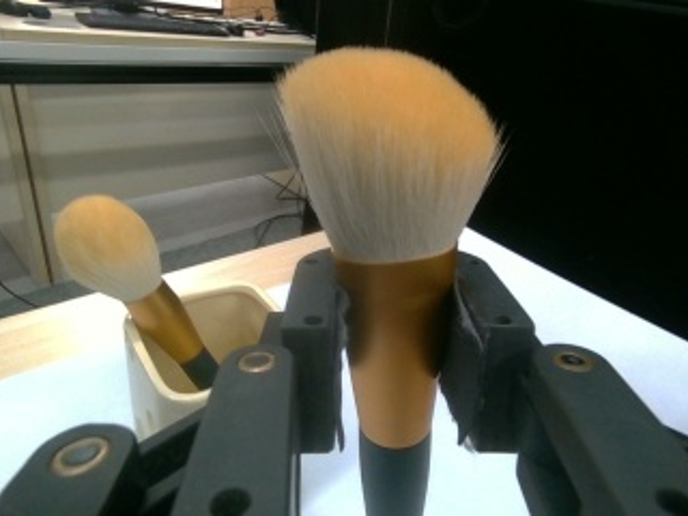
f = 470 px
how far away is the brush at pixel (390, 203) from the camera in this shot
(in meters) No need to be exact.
0.08 m

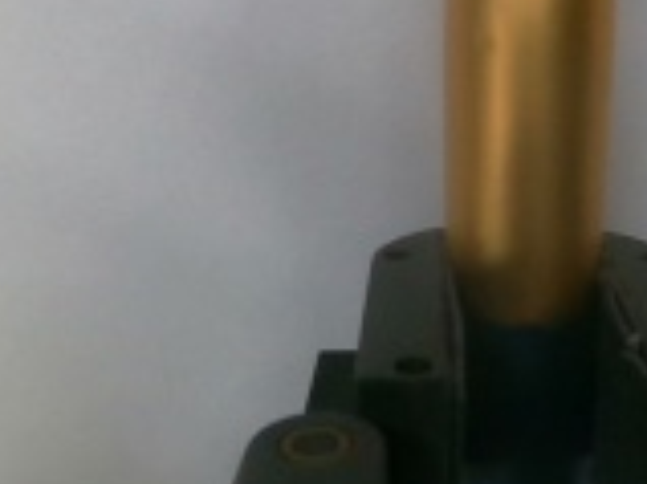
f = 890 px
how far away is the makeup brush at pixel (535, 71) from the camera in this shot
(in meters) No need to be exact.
0.07 m

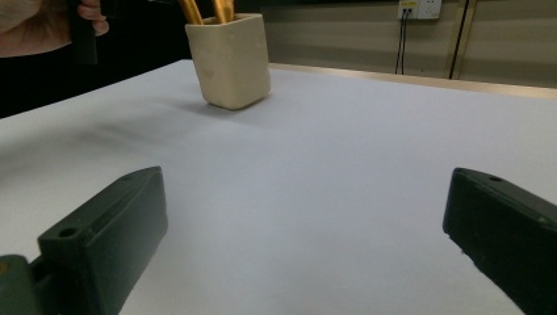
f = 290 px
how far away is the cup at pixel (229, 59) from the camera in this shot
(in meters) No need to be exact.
0.34 m

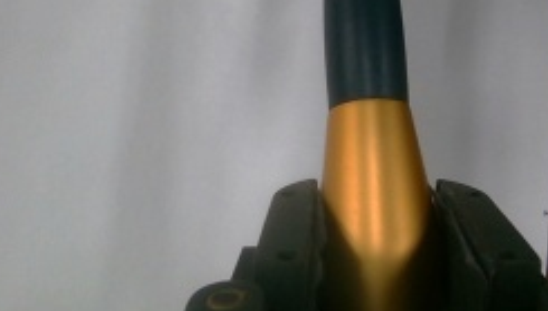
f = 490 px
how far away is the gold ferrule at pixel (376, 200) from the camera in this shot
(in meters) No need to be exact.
0.08 m

